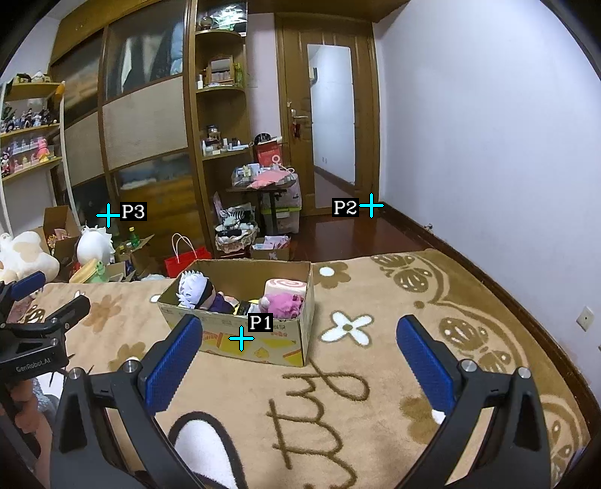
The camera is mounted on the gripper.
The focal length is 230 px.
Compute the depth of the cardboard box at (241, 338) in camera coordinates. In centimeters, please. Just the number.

32

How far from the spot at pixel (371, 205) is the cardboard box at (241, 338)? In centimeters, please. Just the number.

215

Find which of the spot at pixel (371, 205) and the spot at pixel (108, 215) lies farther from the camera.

spot at pixel (371, 205)

